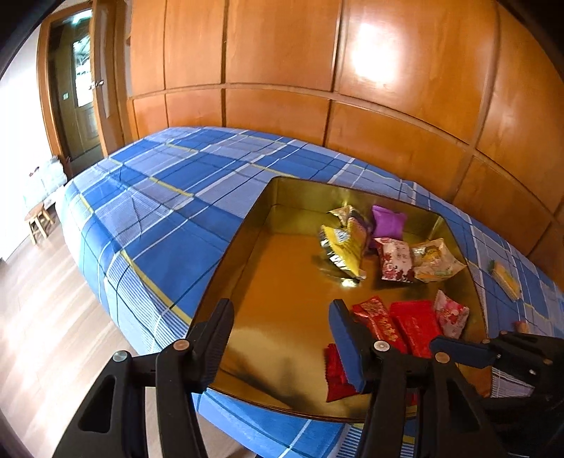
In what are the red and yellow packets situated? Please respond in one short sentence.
The red and yellow packets are inside a large, open brown container.

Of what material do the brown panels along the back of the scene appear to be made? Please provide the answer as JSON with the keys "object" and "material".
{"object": "brown panels", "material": "wood"}

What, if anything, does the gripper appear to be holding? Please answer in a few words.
Nothing, as far as is visible

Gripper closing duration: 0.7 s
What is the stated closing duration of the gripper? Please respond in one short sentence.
The stated closing duration of the gripper is 0.7 s.

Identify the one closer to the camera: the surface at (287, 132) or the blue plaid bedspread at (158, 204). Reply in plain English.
I'd say the blue plaid bedspread at (158, 204).

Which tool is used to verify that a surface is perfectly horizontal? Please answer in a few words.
A spirit level

